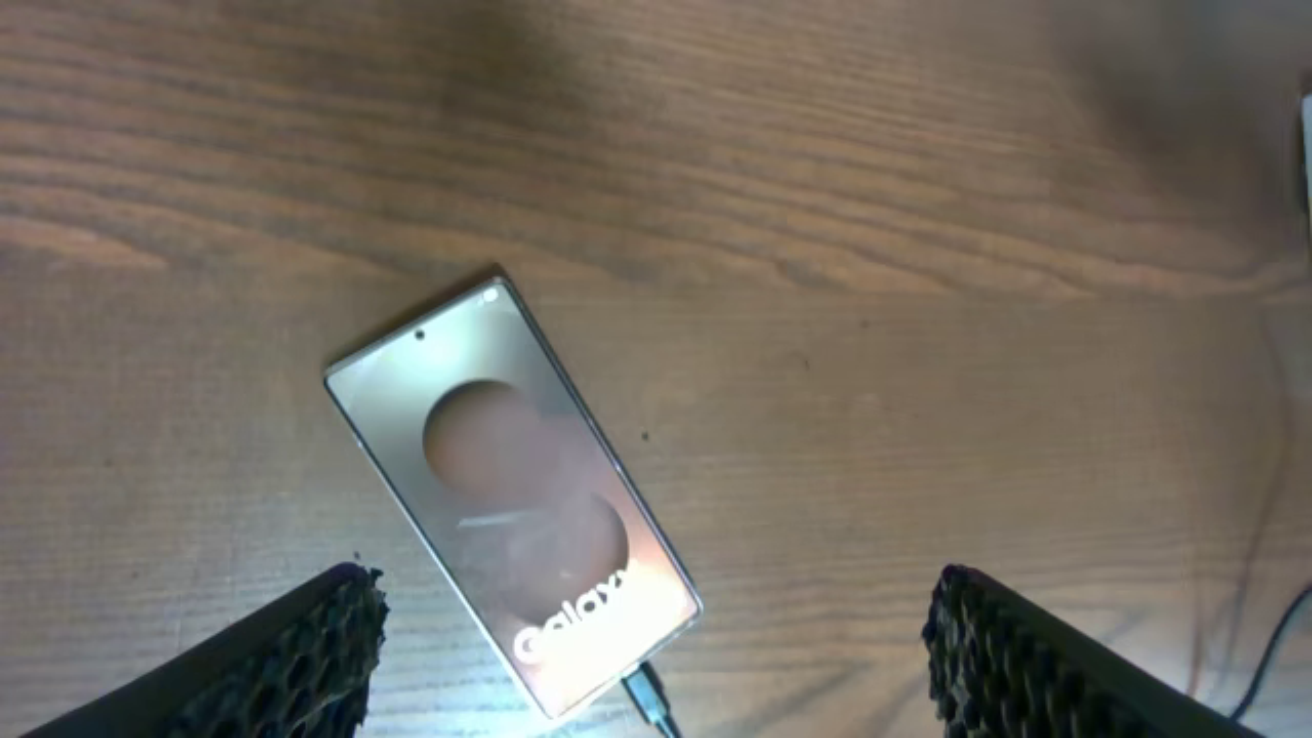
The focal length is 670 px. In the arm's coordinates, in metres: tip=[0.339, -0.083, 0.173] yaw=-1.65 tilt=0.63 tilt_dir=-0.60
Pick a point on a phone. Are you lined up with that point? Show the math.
Phone: pixel (458, 400)
Where the gripper would land if lowered vertically: (502, 490)
Offset right in the picture ≈ -0.018 m
Offset up in the picture ≈ 0.035 m
Picture right, in the arm's axes = (cos(yaw), sin(yaw)) = (cos(-1.65), sin(-1.65)) = (-0.079, -0.997)
Picture up, in the arm's axes = (-sin(yaw), cos(yaw)) = (0.997, -0.079)
Move = offset right × picture right + offset up × picture up = -0.018 × (-0.079, -0.997) + 0.035 × (0.997, -0.079) = (0.036, 0.015) m
New position = tip + move = (0.339, -0.083) + (0.036, 0.015) = (0.375, -0.068) m
Length of the move = √(0.036² + 0.015²) = 0.039 m
Lined up (within 0.02 m)? 0.039 ≥ 0.02, so no
